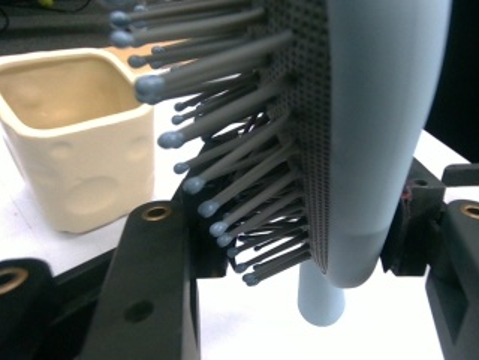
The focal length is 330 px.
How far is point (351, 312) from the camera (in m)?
0.28
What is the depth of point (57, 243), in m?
0.24
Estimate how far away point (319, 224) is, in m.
0.08
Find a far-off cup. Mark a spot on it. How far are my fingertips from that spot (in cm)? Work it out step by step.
Where the fingertips would meet: pixel (297, 166), depth ≈ 10.8 cm
Far-off cup: pixel (107, 158), depth ≈ 21.0 cm
Ahead = object depth - fingertip depth = 21.0 - 10.8 = 10.2 cm
Right of the fingertips ≈ -11.9 cm
Down from the fingertips ≈ -1.0 cm
Total distance = √(ahead² + right² + down²) = √(10.2² + (-11.9)² + (-1.0)²) = 15.7 cm
